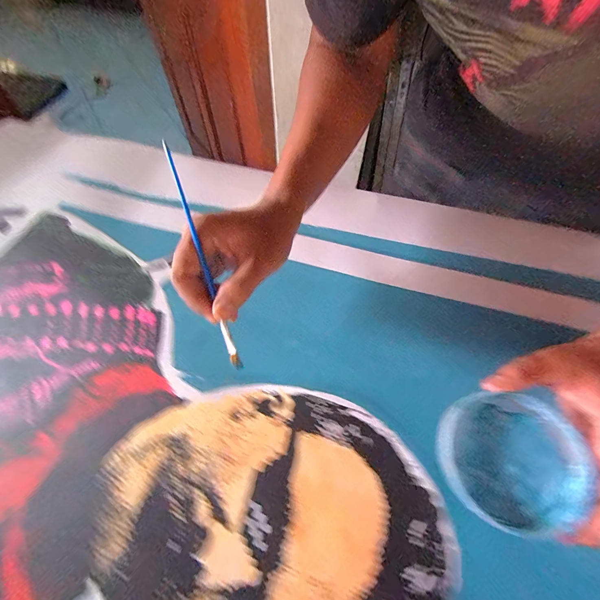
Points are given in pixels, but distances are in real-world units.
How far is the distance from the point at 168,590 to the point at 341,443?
154 mm

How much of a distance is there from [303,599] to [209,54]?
0.88 meters

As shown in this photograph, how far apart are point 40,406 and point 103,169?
402 millimetres

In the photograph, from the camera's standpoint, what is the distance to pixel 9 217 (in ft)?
1.19

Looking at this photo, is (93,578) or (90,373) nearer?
(93,578)

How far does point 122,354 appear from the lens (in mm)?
278

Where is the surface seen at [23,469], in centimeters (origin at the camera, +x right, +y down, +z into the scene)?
(-22.0, 13.5, 22.9)

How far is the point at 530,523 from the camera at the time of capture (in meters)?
0.20

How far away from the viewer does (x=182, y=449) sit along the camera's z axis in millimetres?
239

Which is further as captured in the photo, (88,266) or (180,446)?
(88,266)

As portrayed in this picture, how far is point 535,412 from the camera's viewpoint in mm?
221

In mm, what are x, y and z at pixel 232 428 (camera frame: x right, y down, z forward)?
(-58, 111, 247)

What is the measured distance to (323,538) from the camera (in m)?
0.21

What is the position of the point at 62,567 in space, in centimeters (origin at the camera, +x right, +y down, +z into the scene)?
(-16.6, 18.7, 20.1)

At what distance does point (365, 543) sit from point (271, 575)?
70 millimetres

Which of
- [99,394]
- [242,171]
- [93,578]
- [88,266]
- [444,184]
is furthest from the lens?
[242,171]

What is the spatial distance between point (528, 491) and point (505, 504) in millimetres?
19

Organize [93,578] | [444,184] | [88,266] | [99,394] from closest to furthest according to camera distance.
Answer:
[93,578], [99,394], [88,266], [444,184]

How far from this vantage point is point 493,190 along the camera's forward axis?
373mm

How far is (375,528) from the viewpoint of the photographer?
21.4 centimetres

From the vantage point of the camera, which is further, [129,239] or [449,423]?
[129,239]

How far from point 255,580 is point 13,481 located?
202 mm

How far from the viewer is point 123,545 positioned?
0.680ft
